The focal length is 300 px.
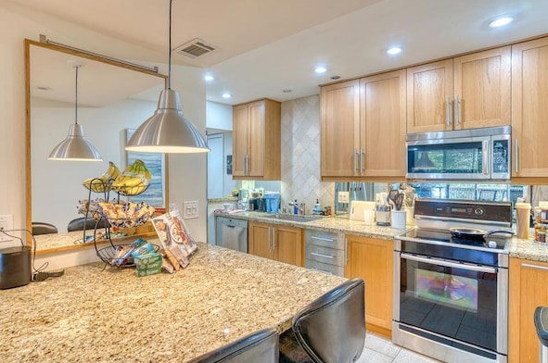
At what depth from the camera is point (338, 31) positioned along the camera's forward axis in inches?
79.8

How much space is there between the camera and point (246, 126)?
3.98m

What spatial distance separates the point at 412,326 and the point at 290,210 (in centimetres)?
192

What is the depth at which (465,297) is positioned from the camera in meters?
2.12

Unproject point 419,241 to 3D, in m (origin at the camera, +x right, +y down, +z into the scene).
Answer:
(1.11, 0.46, 2.26)

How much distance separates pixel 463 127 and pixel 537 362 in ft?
5.47

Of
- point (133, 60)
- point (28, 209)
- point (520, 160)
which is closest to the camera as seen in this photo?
point (28, 209)

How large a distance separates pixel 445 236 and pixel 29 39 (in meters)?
2.92

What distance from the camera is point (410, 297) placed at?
7.62 ft

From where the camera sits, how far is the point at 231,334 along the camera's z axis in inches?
35.4

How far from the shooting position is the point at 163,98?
50.0 inches

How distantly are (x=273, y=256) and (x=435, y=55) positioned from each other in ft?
7.94

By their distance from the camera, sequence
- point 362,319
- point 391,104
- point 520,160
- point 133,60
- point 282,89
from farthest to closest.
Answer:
point 282,89 → point 391,104 → point 520,160 → point 133,60 → point 362,319

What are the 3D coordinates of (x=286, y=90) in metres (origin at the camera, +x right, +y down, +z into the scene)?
(0.14, -1.06, 3.43)

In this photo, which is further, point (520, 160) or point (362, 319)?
point (520, 160)

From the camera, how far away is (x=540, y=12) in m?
1.77

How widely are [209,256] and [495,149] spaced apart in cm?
225

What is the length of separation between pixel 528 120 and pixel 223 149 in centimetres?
355

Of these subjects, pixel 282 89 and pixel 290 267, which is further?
pixel 282 89

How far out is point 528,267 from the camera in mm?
1867

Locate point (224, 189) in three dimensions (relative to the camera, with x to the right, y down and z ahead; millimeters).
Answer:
(-751, 119, 4511)

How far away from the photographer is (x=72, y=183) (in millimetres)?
1599

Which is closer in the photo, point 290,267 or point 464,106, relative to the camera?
point 290,267
